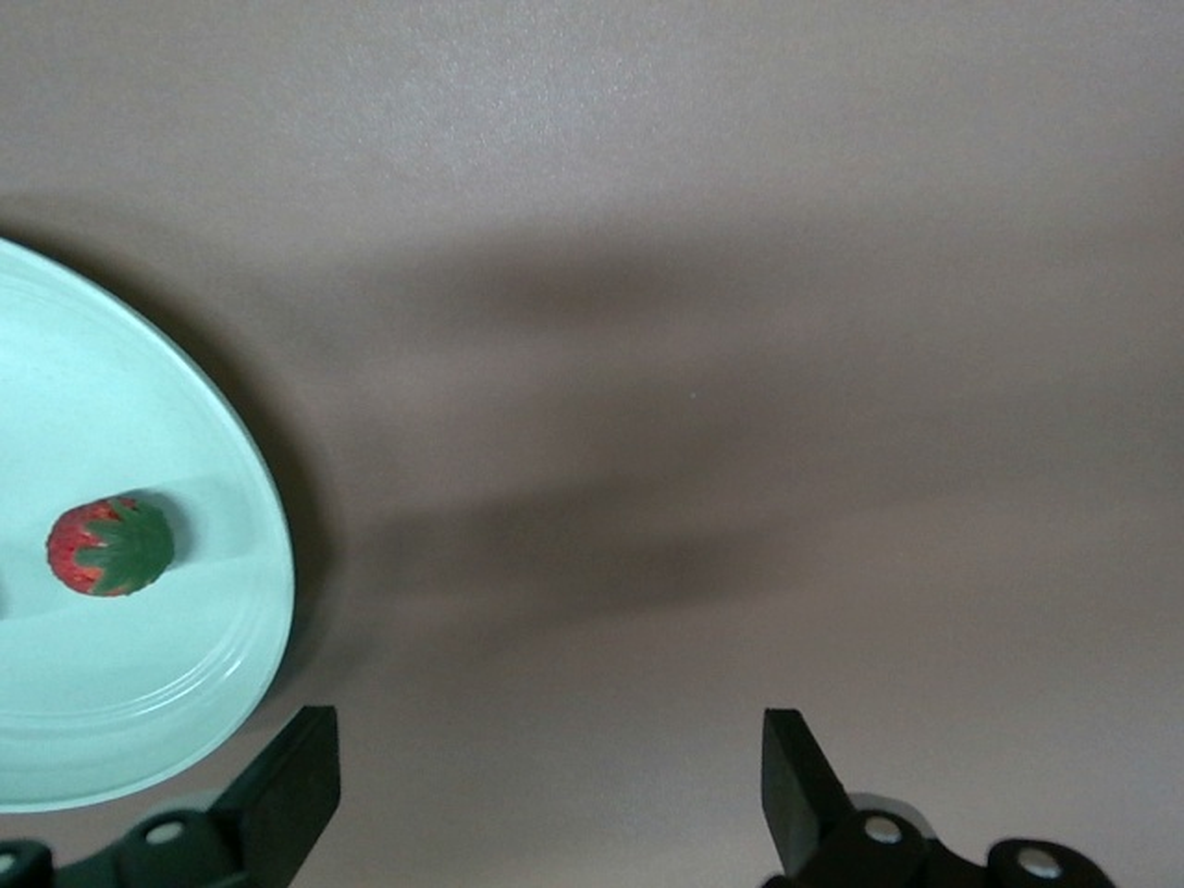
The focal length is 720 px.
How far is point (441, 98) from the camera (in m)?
0.203
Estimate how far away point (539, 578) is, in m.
0.258
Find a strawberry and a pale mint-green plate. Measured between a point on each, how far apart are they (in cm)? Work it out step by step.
Strawberry: pixel (108, 546), depth ≈ 21.0 cm
Pale mint-green plate: pixel (121, 689), depth ≈ 25.3 cm
Offset across the image ≈ 6.2 cm
Depth offset = 25.3 − 21.0 = 4.3 cm
Distance = √(offset across the image² + depth offset²) = √(6.2² + 4.3²) = 7.5 cm
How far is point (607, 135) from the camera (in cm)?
21.0
